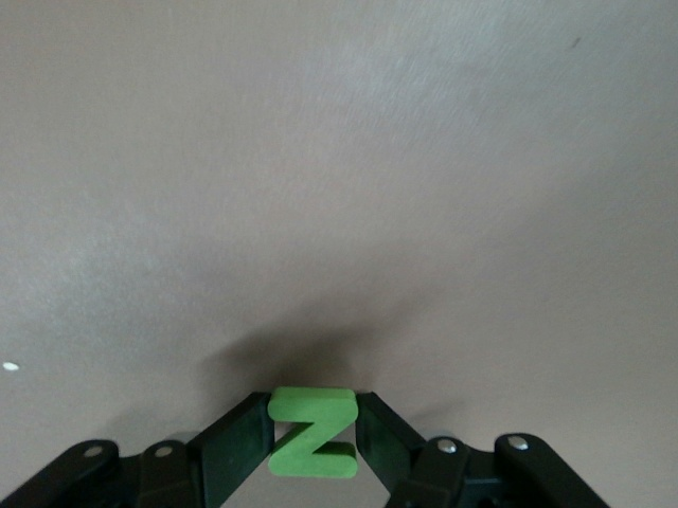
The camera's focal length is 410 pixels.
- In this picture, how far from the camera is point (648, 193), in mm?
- That's 147 millimeters.
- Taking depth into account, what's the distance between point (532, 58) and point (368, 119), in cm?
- Around 6.0 centimeters.
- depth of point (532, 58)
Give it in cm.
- Roughly 14.0 centimeters.
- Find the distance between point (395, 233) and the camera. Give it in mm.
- It's 148 millimeters away.
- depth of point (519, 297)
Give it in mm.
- Roughly 153 millimeters from the viewpoint.
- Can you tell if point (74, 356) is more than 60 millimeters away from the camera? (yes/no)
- Yes.
